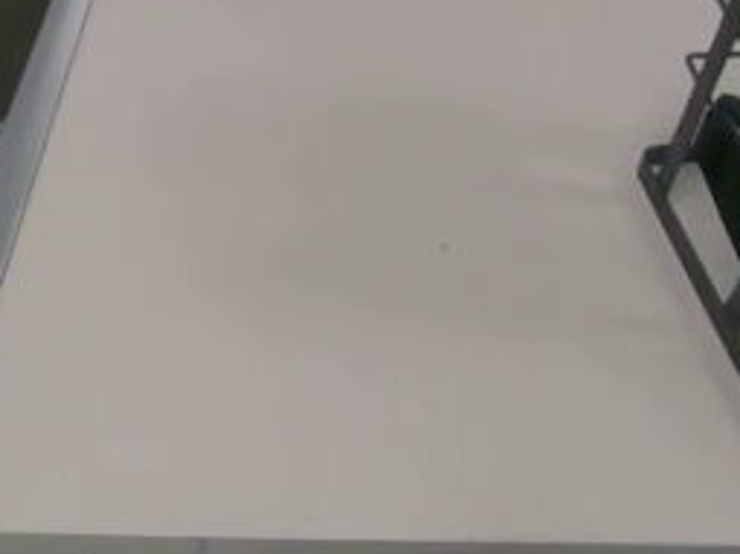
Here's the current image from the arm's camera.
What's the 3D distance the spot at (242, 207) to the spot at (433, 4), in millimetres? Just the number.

187

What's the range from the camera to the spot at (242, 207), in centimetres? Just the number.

40.8

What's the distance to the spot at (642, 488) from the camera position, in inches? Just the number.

13.2

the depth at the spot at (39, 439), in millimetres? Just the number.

329

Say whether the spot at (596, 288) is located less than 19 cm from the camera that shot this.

no

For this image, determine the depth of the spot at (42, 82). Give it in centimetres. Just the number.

45.3

